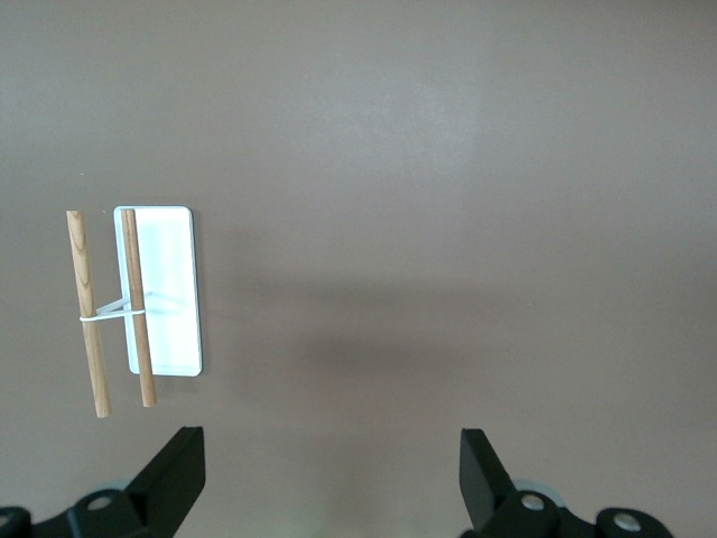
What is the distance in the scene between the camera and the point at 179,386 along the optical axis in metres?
0.629

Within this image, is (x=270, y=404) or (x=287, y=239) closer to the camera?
(x=287, y=239)

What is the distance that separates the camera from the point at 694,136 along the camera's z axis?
20.20 inches

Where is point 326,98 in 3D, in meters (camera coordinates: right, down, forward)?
(-0.044, -0.218, 0.536)

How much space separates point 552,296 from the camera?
0.563 meters

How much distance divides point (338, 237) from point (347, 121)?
0.145m

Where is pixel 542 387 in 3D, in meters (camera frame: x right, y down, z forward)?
(0.246, 0.154, 0.589)

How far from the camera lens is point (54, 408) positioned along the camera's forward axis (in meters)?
0.652

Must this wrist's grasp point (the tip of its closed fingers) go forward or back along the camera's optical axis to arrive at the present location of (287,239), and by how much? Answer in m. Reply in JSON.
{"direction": "forward", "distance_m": 0.410}

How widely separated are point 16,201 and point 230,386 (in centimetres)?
38.9

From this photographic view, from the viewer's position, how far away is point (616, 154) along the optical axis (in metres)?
0.523

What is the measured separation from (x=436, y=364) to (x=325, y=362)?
6.02 inches

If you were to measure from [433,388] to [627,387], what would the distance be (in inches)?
10.26

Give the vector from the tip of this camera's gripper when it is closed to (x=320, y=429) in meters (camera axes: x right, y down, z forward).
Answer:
(-0.049, 0.163, 0.462)

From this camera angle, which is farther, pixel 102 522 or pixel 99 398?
pixel 99 398

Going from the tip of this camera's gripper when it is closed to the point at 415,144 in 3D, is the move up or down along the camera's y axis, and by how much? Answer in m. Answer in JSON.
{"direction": "up", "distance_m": 0.223}

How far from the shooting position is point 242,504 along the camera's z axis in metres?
0.662

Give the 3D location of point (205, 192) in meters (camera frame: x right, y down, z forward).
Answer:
(-0.206, -0.108, 0.570)

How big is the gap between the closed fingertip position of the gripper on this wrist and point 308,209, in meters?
0.430

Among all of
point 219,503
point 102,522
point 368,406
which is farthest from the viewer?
point 219,503

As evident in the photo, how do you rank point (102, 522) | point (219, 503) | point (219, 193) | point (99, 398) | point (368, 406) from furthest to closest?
point (219, 503) > point (368, 406) > point (219, 193) > point (99, 398) > point (102, 522)

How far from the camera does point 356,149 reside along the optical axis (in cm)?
54.5

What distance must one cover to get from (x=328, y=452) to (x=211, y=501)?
0.208m

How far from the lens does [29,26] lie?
0.546 metres

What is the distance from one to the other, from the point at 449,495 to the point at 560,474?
6.31 inches

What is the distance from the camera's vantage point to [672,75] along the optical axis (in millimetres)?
502

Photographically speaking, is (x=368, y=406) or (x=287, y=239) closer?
(x=287, y=239)
